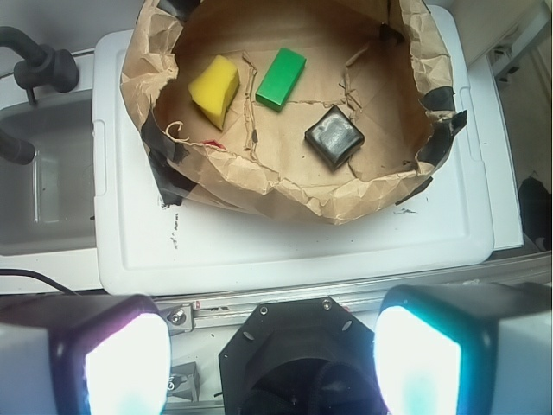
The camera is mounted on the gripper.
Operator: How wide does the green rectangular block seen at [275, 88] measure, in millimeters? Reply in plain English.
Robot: The green rectangular block seen at [275, 88] has a width of 31 millimeters.
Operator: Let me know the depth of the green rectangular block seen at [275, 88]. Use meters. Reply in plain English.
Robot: From where the picture was taken, the green rectangular block seen at [275, 88] is about 0.289 meters away.
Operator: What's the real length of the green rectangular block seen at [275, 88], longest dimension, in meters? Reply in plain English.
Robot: The span of the green rectangular block seen at [275, 88] along its longest direction is 0.065 meters.
